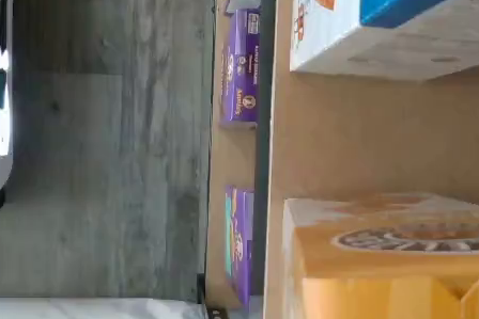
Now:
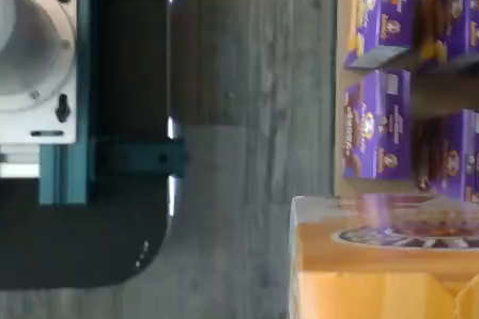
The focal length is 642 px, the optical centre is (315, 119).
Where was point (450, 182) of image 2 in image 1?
hidden
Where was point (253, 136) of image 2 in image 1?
[130, 85]
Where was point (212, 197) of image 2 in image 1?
[84, 148]
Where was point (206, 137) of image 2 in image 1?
[78, 85]
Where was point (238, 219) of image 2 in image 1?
[113, 171]
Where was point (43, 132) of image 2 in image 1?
out of view
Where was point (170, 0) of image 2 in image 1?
out of view
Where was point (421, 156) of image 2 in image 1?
hidden
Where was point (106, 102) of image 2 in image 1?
out of view
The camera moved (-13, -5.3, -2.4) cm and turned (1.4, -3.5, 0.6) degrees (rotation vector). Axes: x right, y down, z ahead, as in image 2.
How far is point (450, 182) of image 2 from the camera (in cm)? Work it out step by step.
Same point in image 1: hidden, so can't triangulate
Depth by eye: about 87.1 cm
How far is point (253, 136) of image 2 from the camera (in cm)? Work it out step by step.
Same point in image 1: (130, 85)
Lens distortion: small
Without the rotation = (130, 85) rotated by (-1.4, 3.5, -0.6) degrees = (172, 103)
Disparity in x = 172 - 253 = -81 px
Pixels from centre = 172 - 315 = -143 px
Depth = (focal length * move right - pixels from centre * move ahead) / disparity = (642 * (-13) - (-143) * (-2.4)) / (-81) = (-8346 - 343.2) / (-81) = -8689.2 / (-81) = 107.3 cm
